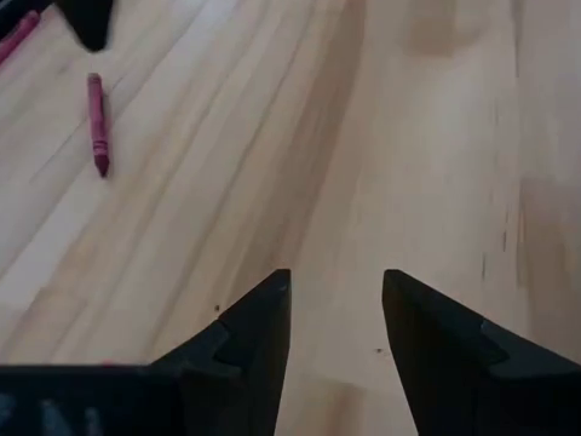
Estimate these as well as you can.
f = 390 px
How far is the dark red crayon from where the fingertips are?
My estimate: 21.7 cm.
